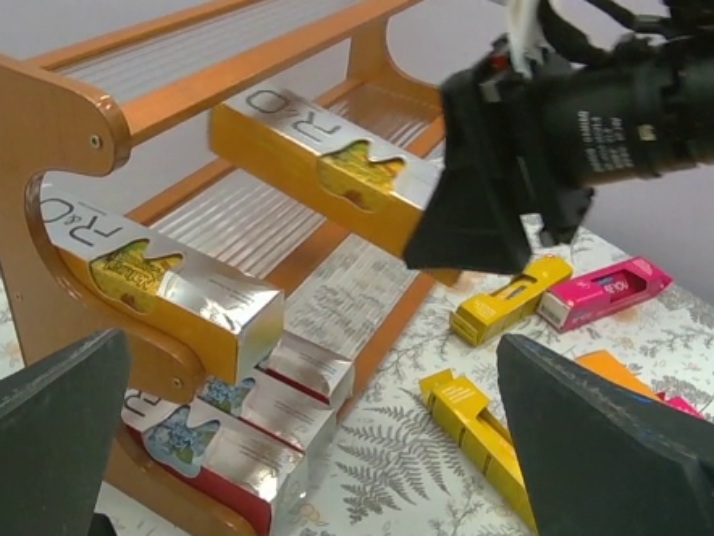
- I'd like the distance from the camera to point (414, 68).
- Somewhere near 850 mm.
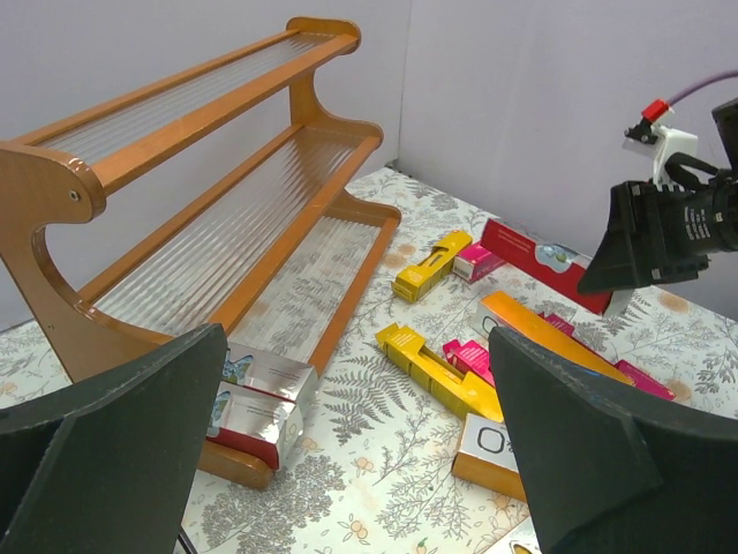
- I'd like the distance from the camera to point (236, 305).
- Somewhere near 374 mm.
